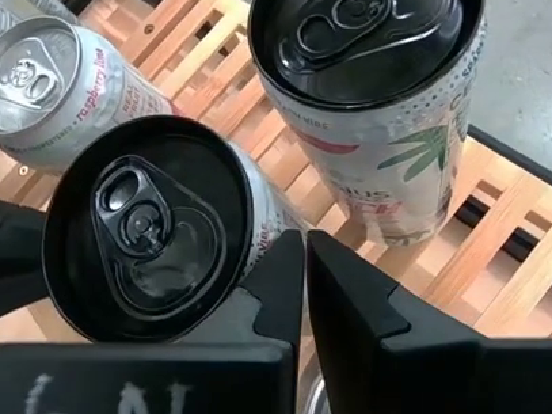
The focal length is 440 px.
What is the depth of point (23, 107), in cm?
17.1
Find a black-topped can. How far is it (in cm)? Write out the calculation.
Pixel: (369, 22)
Edge pixels: (267, 90), (468, 90)
Size in pixels = 468 − 267 = 201 px
Real size ≈ 4.6 cm
Depth = focal length × real size / size in pixels = 440 × 4.6 / 201 = 10.1 cm
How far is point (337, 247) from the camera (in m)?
0.092
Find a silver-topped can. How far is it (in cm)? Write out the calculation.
Pixel: (58, 90)
Edge pixels: (9, 154), (113, 47)
Size in pixels = √((113 − 9)² + (154 − 47)²) = 149 px
Real size ≈ 6.0 cm
Depth = focal length × real size / size in pixels = 440 × 6.0 / 149 = 17.7 cm
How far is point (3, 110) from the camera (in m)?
0.175
